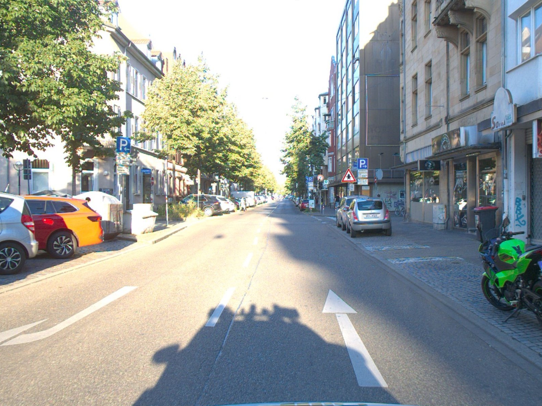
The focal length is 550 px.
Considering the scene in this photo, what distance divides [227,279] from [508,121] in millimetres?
8772

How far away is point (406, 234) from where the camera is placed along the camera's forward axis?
22.0m

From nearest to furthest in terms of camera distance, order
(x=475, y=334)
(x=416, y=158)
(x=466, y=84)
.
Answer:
(x=475, y=334) → (x=466, y=84) → (x=416, y=158)

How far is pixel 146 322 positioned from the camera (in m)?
6.88

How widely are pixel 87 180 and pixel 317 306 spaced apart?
3863cm

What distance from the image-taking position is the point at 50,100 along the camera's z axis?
47.0ft

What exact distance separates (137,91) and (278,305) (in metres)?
42.9

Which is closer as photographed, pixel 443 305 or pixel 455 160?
pixel 443 305

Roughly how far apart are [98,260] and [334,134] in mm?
67326

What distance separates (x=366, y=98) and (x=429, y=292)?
44216mm

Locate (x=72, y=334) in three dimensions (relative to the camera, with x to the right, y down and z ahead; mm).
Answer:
(-2261, 1425, 6346)

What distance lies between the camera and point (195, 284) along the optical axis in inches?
393

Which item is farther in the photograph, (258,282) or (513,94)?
(513,94)

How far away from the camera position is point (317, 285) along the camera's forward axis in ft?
32.4

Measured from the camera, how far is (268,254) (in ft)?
49.8

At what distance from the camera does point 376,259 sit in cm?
1450

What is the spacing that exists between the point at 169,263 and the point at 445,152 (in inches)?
472

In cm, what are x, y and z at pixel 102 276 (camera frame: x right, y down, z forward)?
(-333, 139, 1098)

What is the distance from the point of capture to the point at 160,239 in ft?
65.7

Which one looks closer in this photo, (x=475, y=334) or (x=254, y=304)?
(x=475, y=334)

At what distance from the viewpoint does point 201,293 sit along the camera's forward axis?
9071mm

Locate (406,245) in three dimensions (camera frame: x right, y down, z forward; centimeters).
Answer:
(449, 133, 1794)

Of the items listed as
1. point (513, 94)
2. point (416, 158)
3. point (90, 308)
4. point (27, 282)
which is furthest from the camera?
point (416, 158)
